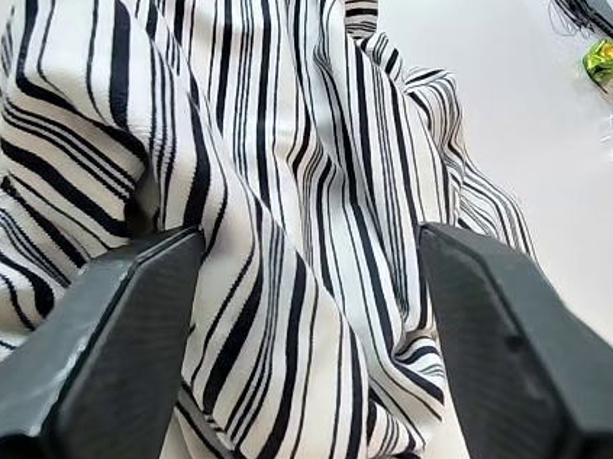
Tell me which of the spot at (x=415, y=154) and the spot at (x=374, y=319) is more distant from the lens. spot at (x=415, y=154)
What is the depth value of the spot at (x=365, y=345)? I need it in centimetres. Roughly is fine. 15
Quick one: depth of the spot at (x=400, y=262)? I need it in centimetres. Roughly is fine. 17
How far is it from the spot at (x=67, y=368) over to the spot at (x=447, y=152)? I need it in centimetres. Roughly is fine. 24
